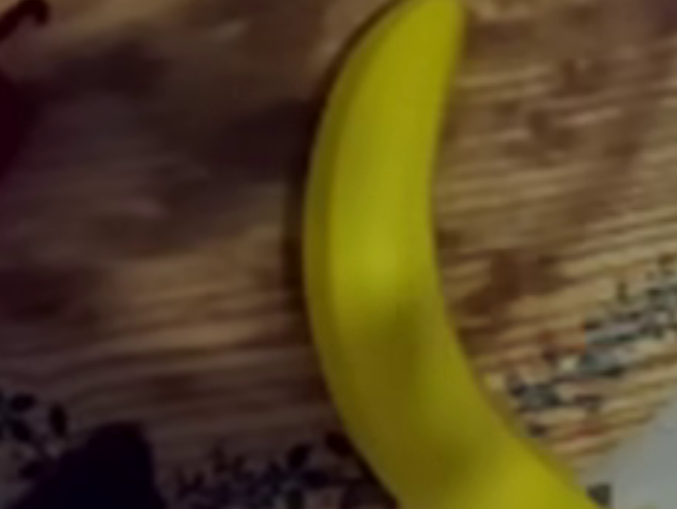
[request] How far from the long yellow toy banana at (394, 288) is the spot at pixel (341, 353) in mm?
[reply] 20
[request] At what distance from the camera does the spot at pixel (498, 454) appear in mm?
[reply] 286
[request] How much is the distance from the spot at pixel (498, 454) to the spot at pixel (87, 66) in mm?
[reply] 150
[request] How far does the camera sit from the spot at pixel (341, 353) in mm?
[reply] 278
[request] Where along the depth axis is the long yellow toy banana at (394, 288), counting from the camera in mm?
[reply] 278
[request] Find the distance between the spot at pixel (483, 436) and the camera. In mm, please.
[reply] 285
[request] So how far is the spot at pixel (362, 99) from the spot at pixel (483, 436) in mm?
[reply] 90
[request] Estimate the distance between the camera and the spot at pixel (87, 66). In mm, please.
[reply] 305
